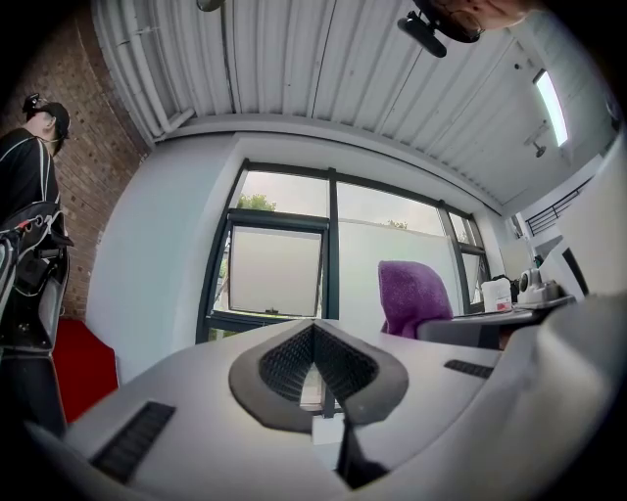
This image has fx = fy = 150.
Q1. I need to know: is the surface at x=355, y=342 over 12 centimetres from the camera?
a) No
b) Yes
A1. a

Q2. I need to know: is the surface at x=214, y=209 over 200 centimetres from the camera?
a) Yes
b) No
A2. b

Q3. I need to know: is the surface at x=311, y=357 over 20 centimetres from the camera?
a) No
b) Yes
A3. a

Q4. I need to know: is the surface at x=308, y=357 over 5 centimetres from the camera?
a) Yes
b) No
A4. a

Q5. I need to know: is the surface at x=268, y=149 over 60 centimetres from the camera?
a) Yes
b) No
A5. a

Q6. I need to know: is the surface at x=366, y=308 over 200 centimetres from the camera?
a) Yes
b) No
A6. b

